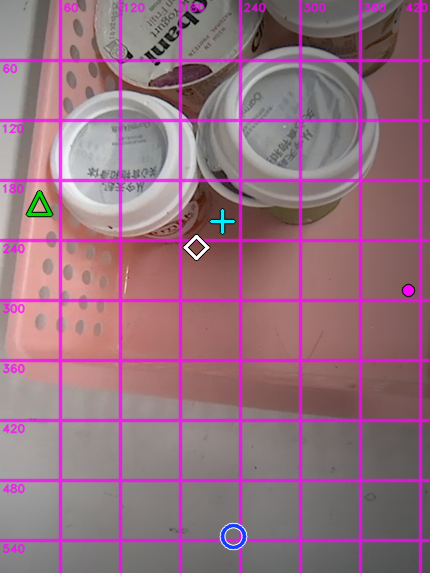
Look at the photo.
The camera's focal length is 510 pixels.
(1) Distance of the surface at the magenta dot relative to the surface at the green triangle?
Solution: About 18.8 cm apart.
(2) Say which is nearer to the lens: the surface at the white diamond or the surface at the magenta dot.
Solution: The surface at the magenta dot, it seems.
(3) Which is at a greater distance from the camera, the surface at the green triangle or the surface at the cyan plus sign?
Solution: It's the surface at the cyan plus sign.
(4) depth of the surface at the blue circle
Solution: The depth is 28.9 cm.
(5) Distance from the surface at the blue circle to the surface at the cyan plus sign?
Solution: That's roughly 18.8 cm.
